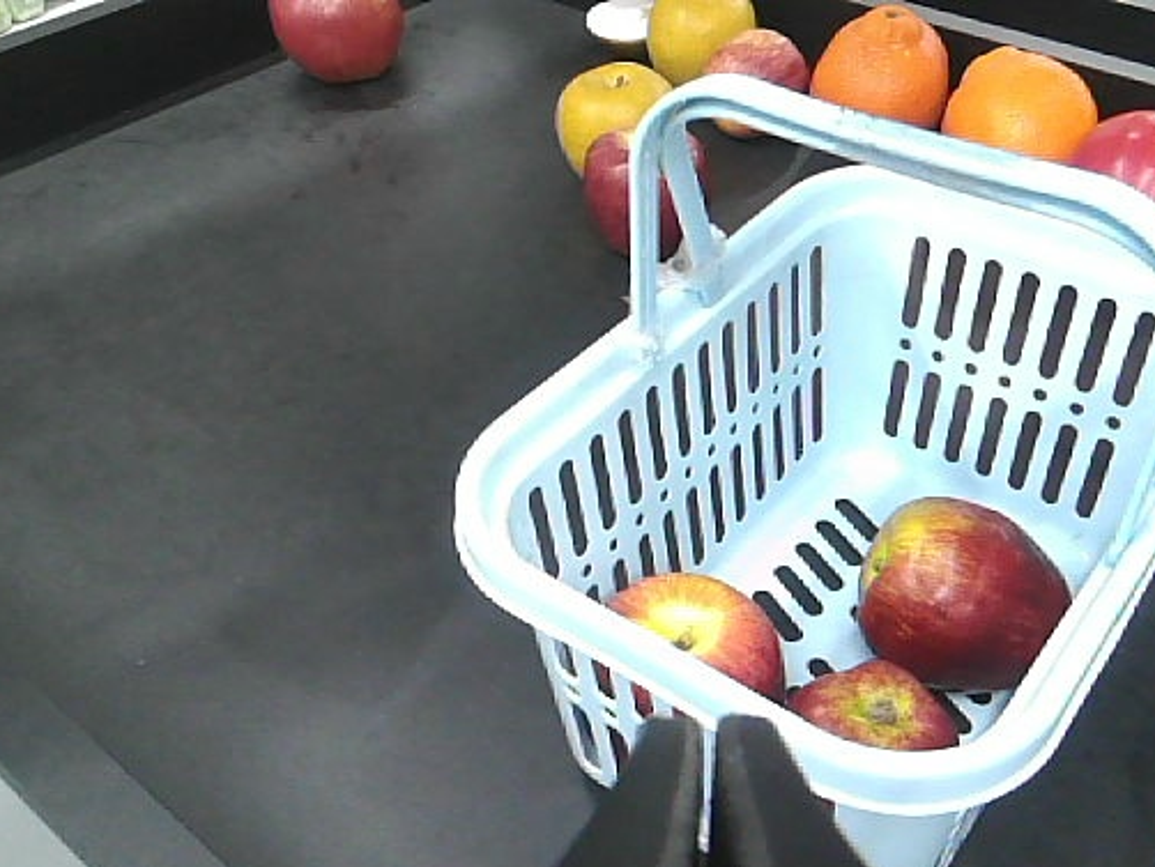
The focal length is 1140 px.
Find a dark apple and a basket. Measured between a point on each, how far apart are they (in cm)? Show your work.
Dark apple: pixel (702, 615), depth: about 41.7 cm
Basket: pixel (949, 316), depth: about 52.3 cm
Difference across the image: about 16.9 cm
Depth difference = 52.3 - 41.7 = 10.6 cm
Total distance = sqrt(difference across the image^2 + depth difference^2) = sqrt(16.9^2 + 10.6^2) = 19.9 cm
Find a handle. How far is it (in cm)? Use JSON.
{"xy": [1091, 201], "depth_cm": 28.0}
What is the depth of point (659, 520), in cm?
45.6
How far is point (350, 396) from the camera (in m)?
0.62
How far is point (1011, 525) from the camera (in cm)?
45.3
